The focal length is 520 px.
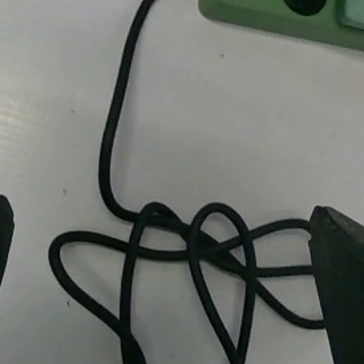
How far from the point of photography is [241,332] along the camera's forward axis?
337 mm

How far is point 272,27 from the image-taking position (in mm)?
365

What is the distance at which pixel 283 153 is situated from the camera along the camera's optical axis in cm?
37.3

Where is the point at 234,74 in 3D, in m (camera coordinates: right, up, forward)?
(0.037, 0.076, 0.364)

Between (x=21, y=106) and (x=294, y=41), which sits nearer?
(x=21, y=106)

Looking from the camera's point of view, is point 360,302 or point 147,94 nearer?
point 360,302

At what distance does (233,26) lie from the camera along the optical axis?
0.366 metres

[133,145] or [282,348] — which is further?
[282,348]

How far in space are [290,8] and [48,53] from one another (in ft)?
0.538

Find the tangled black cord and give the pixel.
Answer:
(195,284)

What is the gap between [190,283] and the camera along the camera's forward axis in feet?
1.138

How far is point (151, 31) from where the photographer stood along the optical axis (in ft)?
1.138

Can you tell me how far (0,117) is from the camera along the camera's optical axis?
31.5 centimetres

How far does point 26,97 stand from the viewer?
12.60 inches

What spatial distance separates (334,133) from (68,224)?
0.204m

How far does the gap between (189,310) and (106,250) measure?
68 mm

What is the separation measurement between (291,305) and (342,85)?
16.7 cm

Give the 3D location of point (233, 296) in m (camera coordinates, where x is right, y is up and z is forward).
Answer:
(0.034, -0.077, 0.354)
